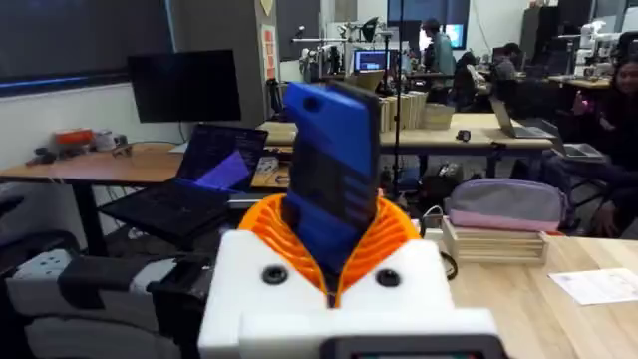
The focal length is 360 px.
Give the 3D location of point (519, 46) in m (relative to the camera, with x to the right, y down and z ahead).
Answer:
(2.690, -1.755, 4.988)

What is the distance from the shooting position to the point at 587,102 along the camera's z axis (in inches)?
123.17

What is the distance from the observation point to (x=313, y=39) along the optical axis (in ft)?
13.36

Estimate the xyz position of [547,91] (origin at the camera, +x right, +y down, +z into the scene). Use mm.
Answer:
(2267, -840, 3679)

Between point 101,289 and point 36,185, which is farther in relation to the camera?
point 36,185

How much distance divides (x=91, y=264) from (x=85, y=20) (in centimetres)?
192.8

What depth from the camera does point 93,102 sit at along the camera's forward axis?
1876 millimetres

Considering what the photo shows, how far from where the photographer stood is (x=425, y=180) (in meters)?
2.38

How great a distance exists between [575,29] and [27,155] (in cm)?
541.2

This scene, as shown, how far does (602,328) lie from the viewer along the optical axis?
57.9cm

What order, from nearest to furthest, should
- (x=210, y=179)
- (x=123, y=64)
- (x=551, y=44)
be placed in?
(x=210, y=179)
(x=123, y=64)
(x=551, y=44)

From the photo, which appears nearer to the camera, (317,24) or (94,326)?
(94,326)

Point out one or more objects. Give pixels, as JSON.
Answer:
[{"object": "blue screwdriver", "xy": [331, 189]}]

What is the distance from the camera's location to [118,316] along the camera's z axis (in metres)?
0.38

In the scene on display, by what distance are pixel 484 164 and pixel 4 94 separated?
8.179 feet

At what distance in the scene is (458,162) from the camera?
2347 millimetres

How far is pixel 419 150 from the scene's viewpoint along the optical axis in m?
1.88

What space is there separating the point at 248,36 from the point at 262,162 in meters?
1.43
